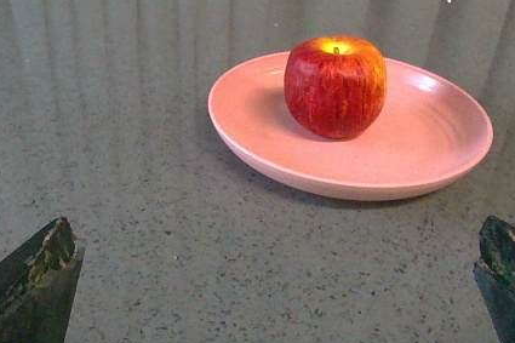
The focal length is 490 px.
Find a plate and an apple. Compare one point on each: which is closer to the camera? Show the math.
Plate: at (431, 132), depth ≈ 35.2 cm
Apple: at (335, 73), depth ≈ 30.9 cm
Comparison: 30.9 < 35.2
Closer: apple
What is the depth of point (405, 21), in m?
0.606
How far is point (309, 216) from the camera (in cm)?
28.1
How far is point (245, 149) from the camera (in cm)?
29.0
